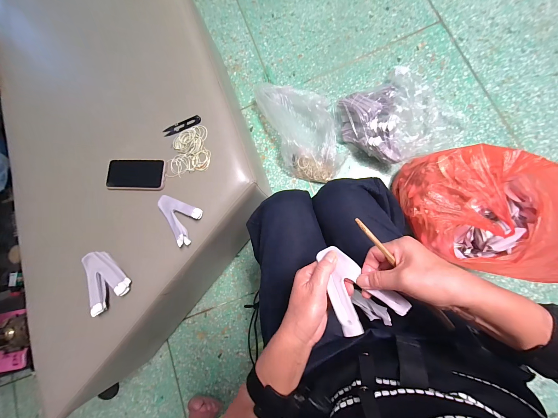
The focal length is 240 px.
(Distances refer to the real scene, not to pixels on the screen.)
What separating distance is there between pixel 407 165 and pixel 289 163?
40.5cm

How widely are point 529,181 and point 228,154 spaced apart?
33.72 inches

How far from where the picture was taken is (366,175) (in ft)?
2.901

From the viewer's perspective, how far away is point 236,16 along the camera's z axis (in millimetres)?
1100

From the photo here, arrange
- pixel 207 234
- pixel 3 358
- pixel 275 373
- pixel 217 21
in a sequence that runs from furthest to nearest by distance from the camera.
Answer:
1. pixel 217 21
2. pixel 3 358
3. pixel 207 234
4. pixel 275 373

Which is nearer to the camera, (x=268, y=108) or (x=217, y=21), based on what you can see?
(x=268, y=108)

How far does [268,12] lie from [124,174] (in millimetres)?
983

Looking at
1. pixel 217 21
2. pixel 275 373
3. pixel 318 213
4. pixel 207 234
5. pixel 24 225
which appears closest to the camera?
pixel 275 373

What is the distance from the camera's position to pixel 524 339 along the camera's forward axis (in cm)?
22.4

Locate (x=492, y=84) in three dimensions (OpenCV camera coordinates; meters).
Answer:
(0.796, -0.465, 0.886)

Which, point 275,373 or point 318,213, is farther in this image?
point 318,213

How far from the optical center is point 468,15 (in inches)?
36.96

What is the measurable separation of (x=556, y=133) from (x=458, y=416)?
3.683 ft

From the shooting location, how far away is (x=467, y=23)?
935 mm

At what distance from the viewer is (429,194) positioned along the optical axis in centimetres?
64.9

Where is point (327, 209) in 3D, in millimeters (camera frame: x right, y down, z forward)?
(91, 1, 448)

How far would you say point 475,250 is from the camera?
70.5 cm

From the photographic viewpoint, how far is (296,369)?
300 millimetres

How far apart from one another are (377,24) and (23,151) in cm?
130.4

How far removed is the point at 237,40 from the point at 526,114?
1.176m

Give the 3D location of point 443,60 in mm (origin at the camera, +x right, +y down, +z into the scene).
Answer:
(636, -574, 917)

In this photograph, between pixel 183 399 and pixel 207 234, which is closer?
pixel 207 234

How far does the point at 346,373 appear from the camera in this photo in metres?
0.328
